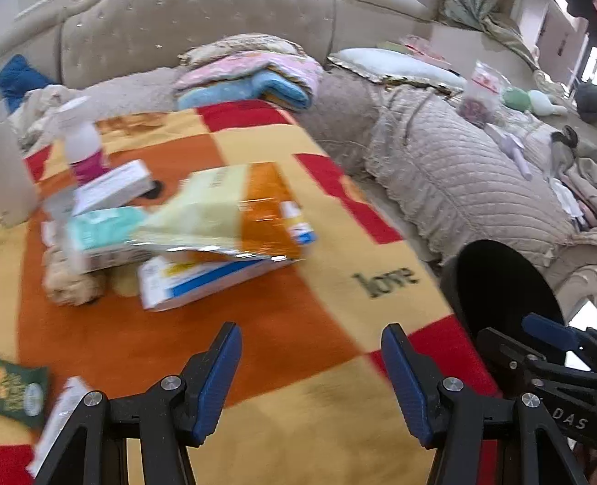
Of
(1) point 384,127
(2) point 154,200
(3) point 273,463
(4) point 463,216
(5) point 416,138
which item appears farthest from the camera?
(1) point 384,127

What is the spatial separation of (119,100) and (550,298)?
1211mm

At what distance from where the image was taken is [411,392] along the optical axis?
2.90 inches

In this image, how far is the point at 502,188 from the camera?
61.9 cm

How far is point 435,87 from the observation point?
3.666ft

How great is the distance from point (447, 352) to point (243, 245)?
0.546ft

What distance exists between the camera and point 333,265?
22.0cm

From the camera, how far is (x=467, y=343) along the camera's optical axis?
7.49 inches

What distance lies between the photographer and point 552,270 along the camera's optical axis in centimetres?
48.9

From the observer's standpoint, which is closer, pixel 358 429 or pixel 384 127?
pixel 358 429

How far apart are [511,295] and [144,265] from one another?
17.25 inches

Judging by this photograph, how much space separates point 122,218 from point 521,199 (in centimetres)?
84.0

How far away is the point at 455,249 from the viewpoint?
0.78m

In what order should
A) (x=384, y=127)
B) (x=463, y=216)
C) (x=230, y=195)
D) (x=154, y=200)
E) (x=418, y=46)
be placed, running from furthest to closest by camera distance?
1. (x=418, y=46)
2. (x=384, y=127)
3. (x=463, y=216)
4. (x=154, y=200)
5. (x=230, y=195)

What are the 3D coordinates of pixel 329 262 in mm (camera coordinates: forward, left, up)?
(221, -24, -16)

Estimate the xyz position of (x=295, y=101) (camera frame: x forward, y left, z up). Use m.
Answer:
(0.851, 0.015, 0.465)

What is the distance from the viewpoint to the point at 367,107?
1014 millimetres

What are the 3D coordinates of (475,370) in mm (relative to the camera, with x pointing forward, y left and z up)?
(172, -138, -98)

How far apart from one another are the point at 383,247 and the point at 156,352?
200 millimetres

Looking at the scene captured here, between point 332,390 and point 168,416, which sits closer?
point 168,416

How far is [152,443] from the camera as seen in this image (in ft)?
0.16

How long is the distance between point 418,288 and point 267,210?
0.14 meters

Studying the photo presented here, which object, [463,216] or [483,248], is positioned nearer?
[483,248]
